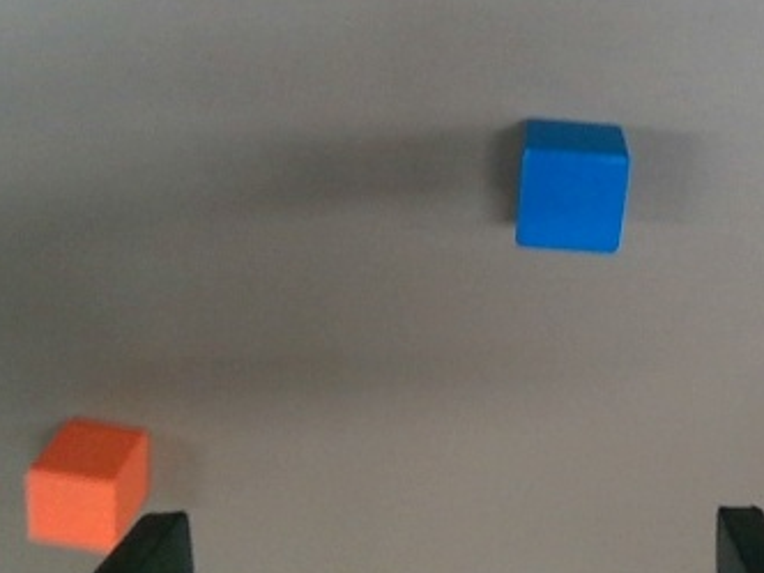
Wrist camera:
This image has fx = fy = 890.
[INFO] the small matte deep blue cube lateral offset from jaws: Right by 43 mm
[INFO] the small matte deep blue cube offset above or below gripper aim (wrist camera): Up by 48 mm
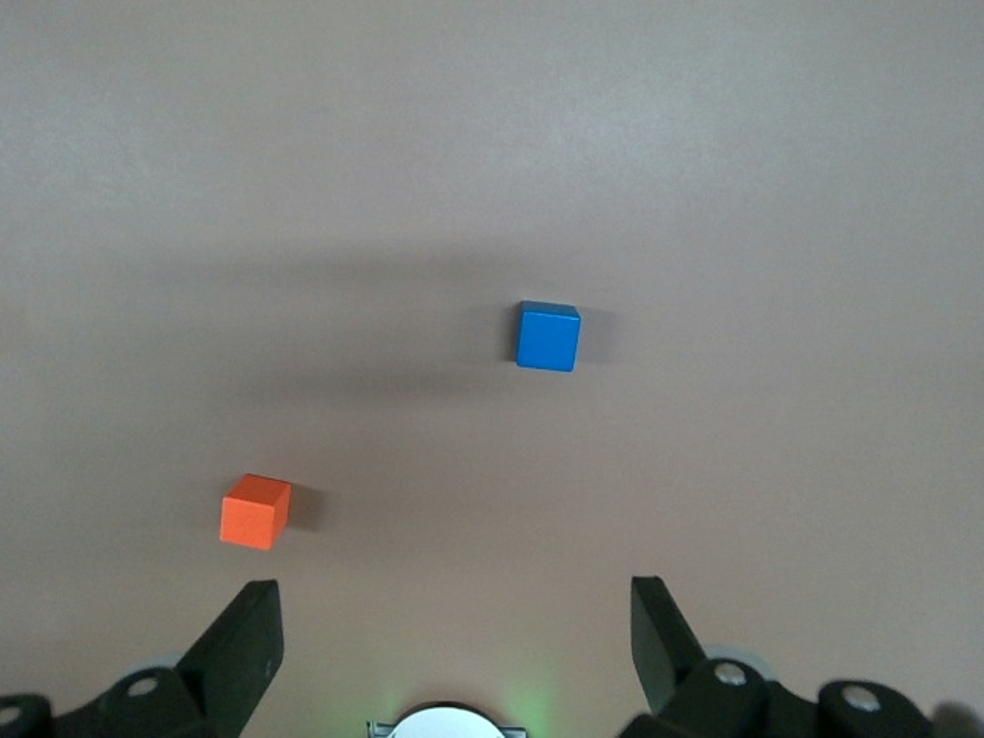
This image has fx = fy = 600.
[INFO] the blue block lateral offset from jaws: Right by 59 mm
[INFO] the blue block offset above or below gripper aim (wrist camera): Up by 57 mm
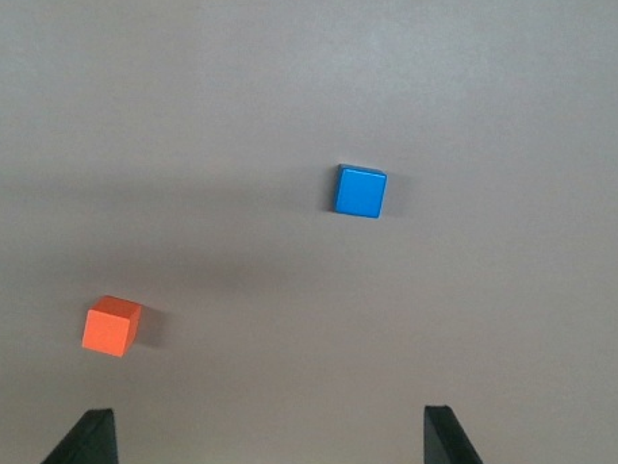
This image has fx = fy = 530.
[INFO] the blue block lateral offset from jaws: Right by 76 mm
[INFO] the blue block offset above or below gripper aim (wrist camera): Up by 47 mm
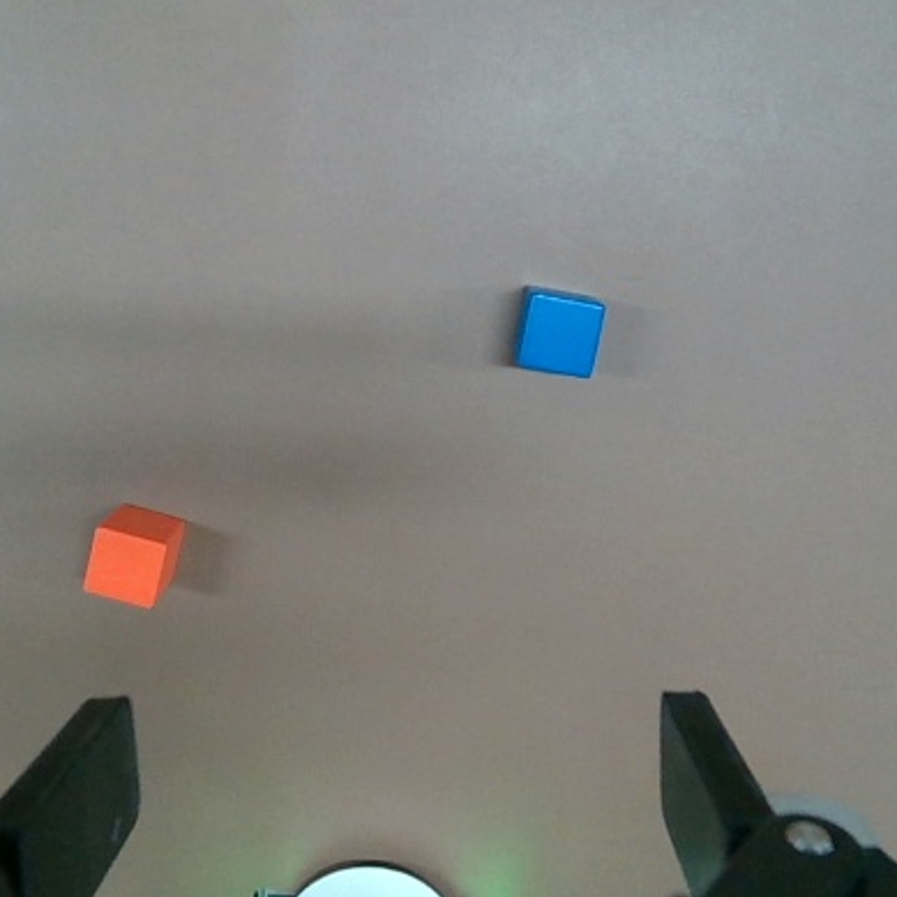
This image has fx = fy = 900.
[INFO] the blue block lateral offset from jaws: Right by 82 mm
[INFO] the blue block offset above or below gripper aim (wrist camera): Up by 50 mm
